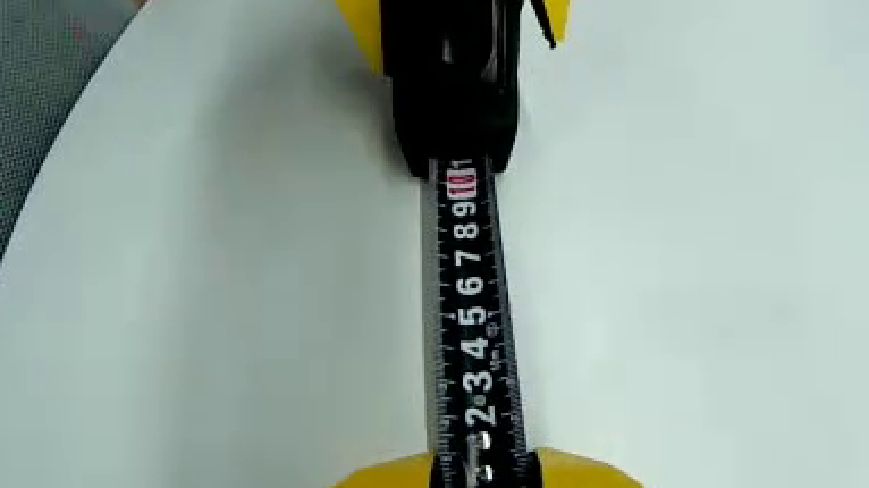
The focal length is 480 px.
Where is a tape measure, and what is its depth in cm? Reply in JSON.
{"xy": [477, 393], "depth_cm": 12.4}
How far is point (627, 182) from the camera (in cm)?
18.2
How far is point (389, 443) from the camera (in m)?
0.13
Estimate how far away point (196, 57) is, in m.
0.24
